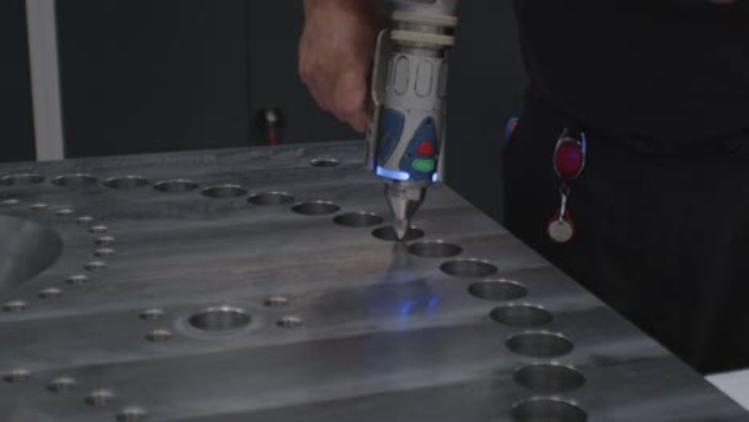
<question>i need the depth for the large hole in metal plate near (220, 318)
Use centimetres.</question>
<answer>110.8 centimetres.</answer>
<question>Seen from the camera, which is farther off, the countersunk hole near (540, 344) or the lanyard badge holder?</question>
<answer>The lanyard badge holder.</answer>
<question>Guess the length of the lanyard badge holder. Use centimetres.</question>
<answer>10.3 centimetres.</answer>
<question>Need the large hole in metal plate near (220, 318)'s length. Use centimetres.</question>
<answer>4.4 centimetres.</answer>
